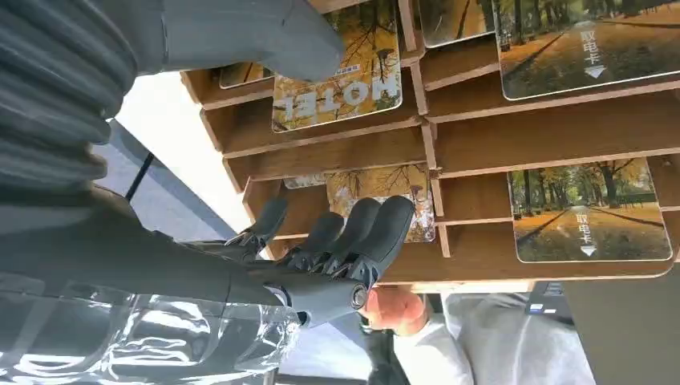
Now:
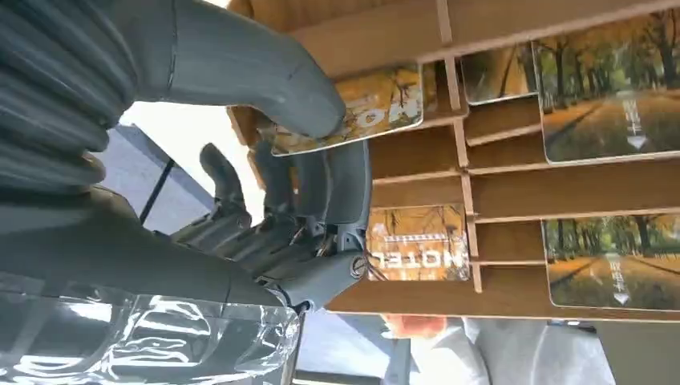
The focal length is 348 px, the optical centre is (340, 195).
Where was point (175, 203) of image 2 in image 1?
[154, 203]
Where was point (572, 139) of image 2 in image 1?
[529, 75]
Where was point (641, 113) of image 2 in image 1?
[599, 43]
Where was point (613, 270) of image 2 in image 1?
[579, 223]
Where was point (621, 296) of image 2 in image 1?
[587, 248]
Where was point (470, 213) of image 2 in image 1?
[433, 168]
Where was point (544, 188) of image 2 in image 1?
[508, 140]
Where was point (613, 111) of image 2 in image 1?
[571, 42]
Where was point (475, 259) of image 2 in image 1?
[441, 219]
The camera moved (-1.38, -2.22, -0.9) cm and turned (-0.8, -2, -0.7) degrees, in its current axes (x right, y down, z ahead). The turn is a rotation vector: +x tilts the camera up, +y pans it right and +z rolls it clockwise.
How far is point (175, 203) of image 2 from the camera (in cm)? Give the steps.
In image 1: (154, 203)
Lens distortion: small
Without the rotation = (154, 203) rotated by (0.8, 2, 0.7) degrees = (169, 196)
Disparity in y = 196 − 203 = -7 px, too small to triangulate
Depth by eye ≈ 175.0 cm
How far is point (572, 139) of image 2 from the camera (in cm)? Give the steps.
In image 1: (529, 75)
Lens distortion: small
Without the rotation = (529, 75) rotated by (0.8, 2, 0.7) degrees = (548, 70)
Disparity in y = 70 − 139 = -69 px
Pixels from centre = 70 − 195 = -125 px
Depth = (focal length × move down − pixels from centre × move ahead) / disparity = (348 × (-2.22) − (-125) × (-0.9)) / (-69) = (-772.56 − 112.5) / (-69) = -885.06 / (-69) = 12.8 cm
